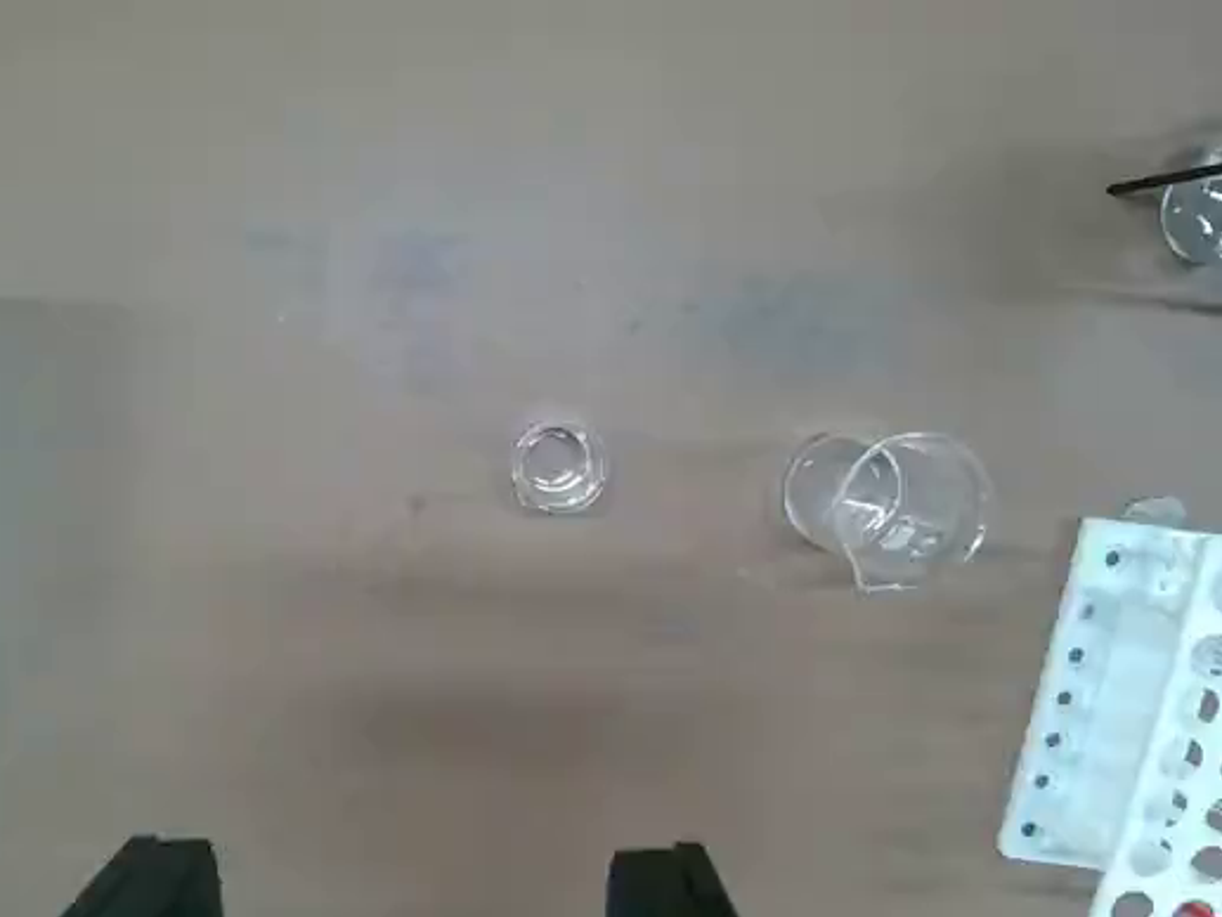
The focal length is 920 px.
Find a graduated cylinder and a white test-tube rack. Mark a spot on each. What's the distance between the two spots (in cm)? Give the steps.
Graduated cylinder: at (887, 502), depth ≈ 54.2 cm
White test-tube rack: at (1135, 752), depth ≈ 50.4 cm
Gap across the image ≈ 18.8 cm
Depth gap = 54.2 - 50.4 = 3.8 cm
Distance = sqrt(gap across the image^2 + depth gap^2) = sqrt(18.8^2 + 3.8^2) = 19.2 cm
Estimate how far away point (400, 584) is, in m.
0.553
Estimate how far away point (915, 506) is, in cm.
54.4
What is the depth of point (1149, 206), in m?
0.513
